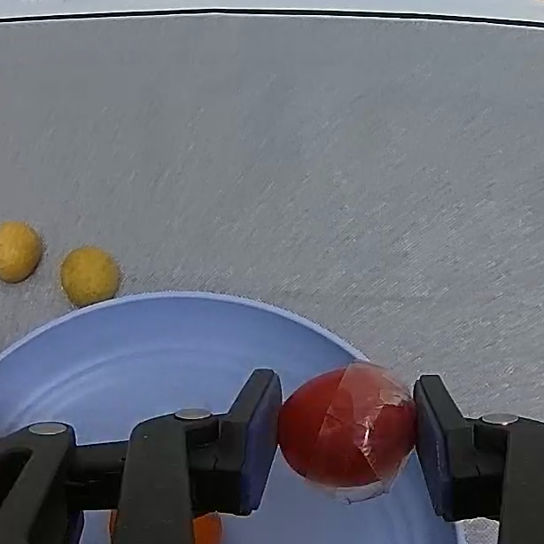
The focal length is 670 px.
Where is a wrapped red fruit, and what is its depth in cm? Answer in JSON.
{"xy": [347, 435], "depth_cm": 12.5}
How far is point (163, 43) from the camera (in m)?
0.39
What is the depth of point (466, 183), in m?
0.31
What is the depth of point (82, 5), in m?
0.42
